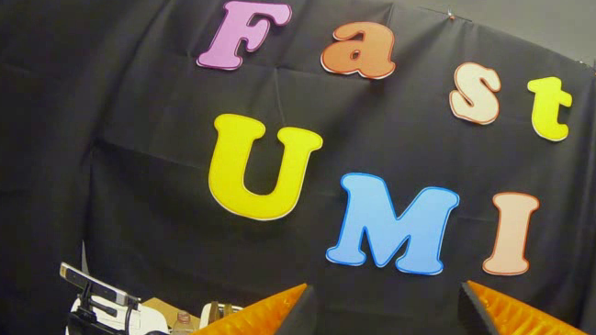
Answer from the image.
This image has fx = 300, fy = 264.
If I drew a straight line from the point at x=374, y=8 to the point at x=567, y=65, how long would it be?
[A] 1.55 metres
[B] 0.78 metres
Answer: B
Next, the distance between the point at x=450, y=311 and the point at x=529, y=94.
[A] 0.84 metres
[B] 1.69 metres
Answer: A
Given 0.47 metres, is the point at x=450, y=311 nearer the camera than that?
[A] No
[B] Yes
Answer: A
From this vantage point, how far off is the point at x=374, y=8?
[A] 0.30 metres
[B] 0.18 metres
[C] 0.50 metres
[D] 0.84 metres
Answer: D
Check: the point at x=567, y=65 nearer than 0.4 metres to camera?
[A] Yes
[B] No
Answer: B
Now find how far the point at x=254, y=271 is from the point at x=194, y=43.
[A] 0.84 metres
[B] 1.28 metres
Answer: A
In terms of distance to the camera, which is greater: the point at x=529, y=94 or the point at x=194, y=43?
[A] the point at x=529, y=94
[B] the point at x=194, y=43
Answer: B
